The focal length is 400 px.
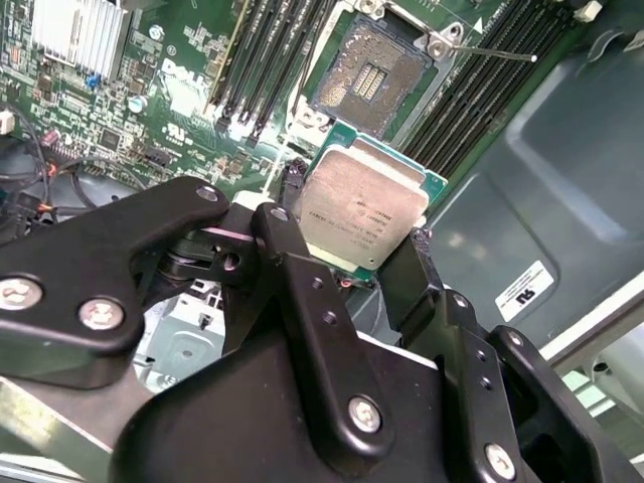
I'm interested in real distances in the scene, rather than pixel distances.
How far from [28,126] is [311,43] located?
18.7 cm

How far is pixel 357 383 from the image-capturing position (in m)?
0.07

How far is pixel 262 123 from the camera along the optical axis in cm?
25.1

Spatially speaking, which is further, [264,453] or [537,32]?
[537,32]

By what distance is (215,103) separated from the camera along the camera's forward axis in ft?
0.79

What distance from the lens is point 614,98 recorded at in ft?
0.63

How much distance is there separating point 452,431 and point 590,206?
5.83 inches

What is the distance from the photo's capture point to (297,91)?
0.766 feet

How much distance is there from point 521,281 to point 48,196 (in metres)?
0.30

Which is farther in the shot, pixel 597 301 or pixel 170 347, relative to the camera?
pixel 170 347

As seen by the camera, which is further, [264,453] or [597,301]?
[597,301]

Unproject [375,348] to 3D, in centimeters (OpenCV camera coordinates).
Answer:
(1.2, 2.5, 8.9)

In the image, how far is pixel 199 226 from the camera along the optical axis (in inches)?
3.92

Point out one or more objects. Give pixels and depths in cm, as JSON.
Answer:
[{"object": "cpu", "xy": [362, 207], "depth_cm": 14.4}, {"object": "thin locking lever", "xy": [493, 51], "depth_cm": 18.6}, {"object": "case wall", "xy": [562, 170], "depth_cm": 20.0}]

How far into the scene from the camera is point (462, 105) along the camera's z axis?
245mm

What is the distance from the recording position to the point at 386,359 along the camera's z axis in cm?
8.7

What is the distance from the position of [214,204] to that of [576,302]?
0.474 feet

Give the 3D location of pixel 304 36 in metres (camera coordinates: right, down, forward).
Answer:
(-0.009, -0.114, 0.225)
